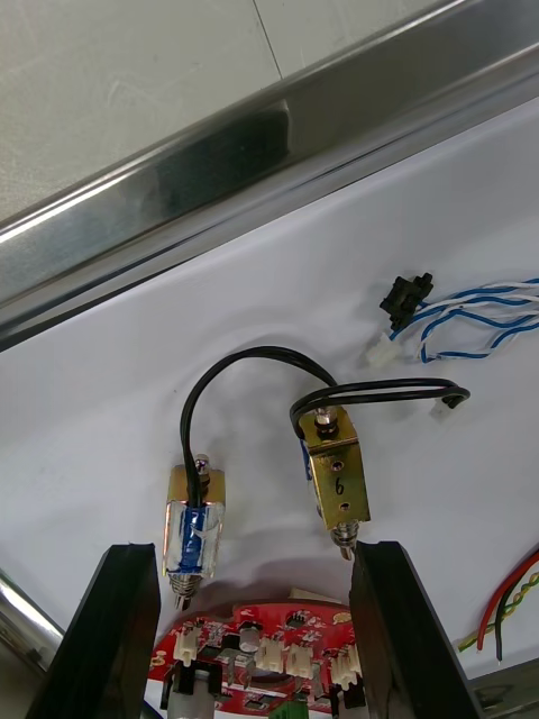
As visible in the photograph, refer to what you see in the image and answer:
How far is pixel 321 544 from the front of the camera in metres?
0.146

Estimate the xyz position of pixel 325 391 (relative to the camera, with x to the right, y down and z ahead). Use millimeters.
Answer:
(18, 12, 120)

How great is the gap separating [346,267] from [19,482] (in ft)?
0.359

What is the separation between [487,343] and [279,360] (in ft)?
0.190

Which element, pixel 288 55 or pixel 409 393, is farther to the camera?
pixel 409 393

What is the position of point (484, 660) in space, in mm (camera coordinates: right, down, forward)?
(94, 129, 181)

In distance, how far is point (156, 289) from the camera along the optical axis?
0.107m

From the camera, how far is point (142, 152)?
0.234 ft

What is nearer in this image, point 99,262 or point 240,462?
point 99,262

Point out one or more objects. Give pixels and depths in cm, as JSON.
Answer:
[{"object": "round red circuit board", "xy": [261, 663], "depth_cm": 14.0}]

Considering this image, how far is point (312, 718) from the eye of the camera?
18.4 cm

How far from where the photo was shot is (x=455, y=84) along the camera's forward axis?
0.230 ft

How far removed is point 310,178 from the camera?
80 millimetres

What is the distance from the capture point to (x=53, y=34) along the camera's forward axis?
87 millimetres

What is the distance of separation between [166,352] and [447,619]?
151mm

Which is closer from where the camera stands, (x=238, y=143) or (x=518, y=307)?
(x=238, y=143)

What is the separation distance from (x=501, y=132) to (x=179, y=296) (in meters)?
0.083

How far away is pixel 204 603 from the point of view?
0.153 metres
